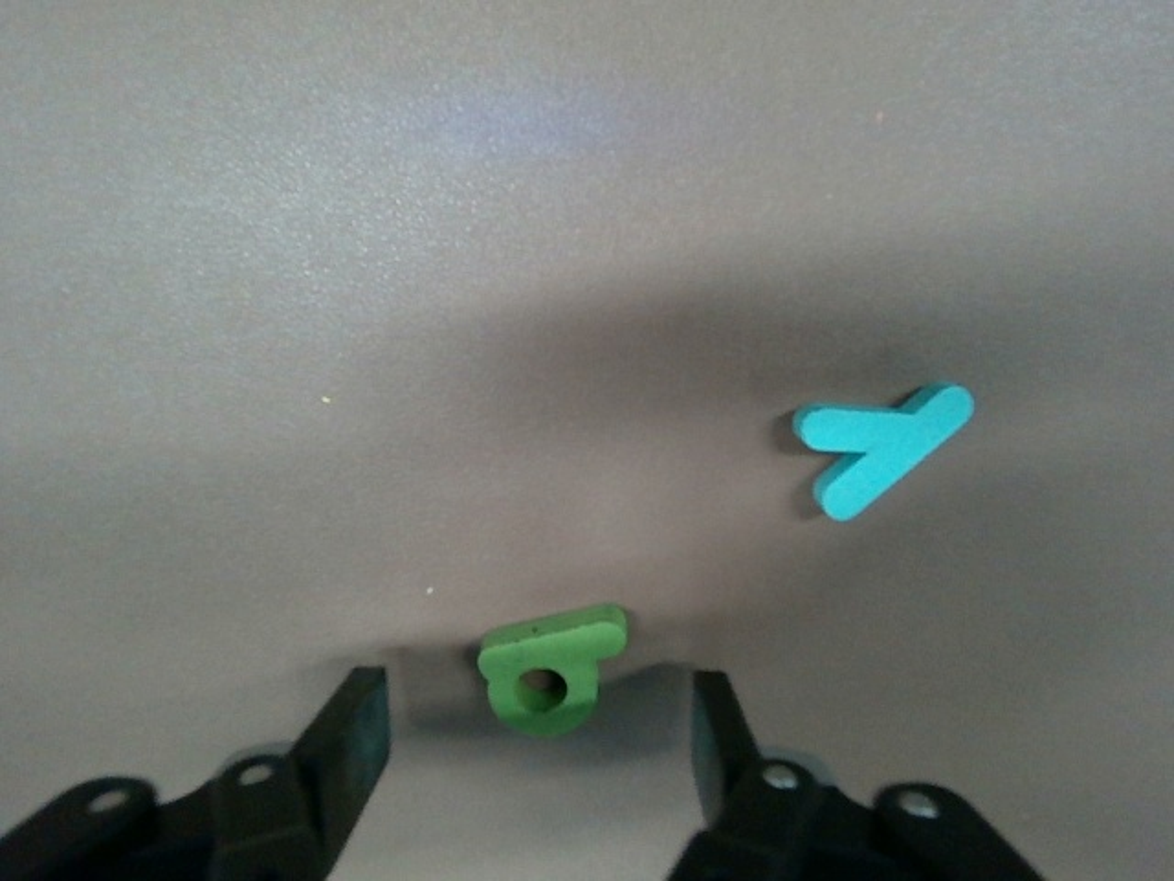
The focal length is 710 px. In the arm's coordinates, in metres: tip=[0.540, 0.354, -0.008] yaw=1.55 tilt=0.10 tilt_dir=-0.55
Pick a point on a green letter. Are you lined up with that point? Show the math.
Green letter: at (549, 669)
Where the gripper would land: (544, 701)
Error right in the picture ≈ 0.003 m
Error up in the picture ≈ 0.014 m
Picture right, in the arm's axes = (cos(yaw), sin(yaw)) = (cos(1.55), sin(1.55)) = (0.021, 1.000)
Picture up, in the arm's axes = (-sin(yaw), cos(yaw)) = (-1.000, 0.021)
Move = error right × picture right + error up × picture up = 0.003 × (0.021, 1.000) + 0.014 × (-1.000, 0.021) = (-0.014, 0.003) m
New position = tip + move = (0.540, 0.354) + (-0.014, 0.003) = (0.526, 0.357) m
Length of the move = √((-0.014)² + 0.003²) = 0.014 m
Lined up (within 0.02 m)? 0.014 < 0.02, so yes
